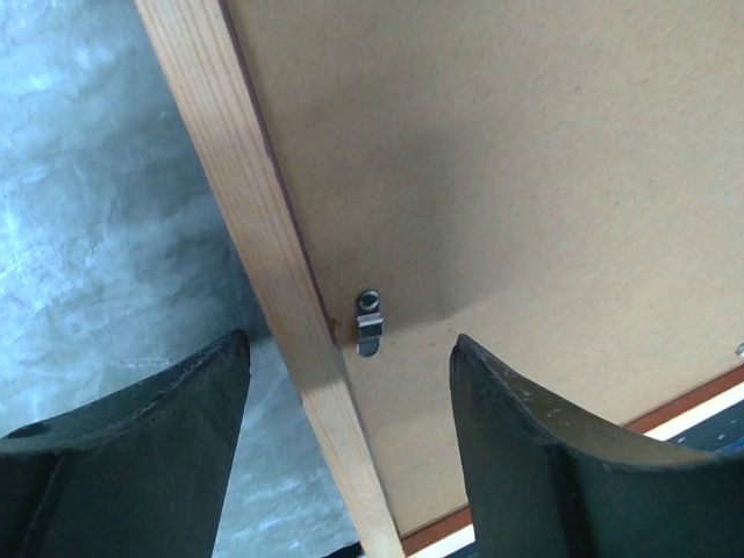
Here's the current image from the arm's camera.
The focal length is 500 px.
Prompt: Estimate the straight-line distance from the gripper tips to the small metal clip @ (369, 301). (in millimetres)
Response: about 13 mm

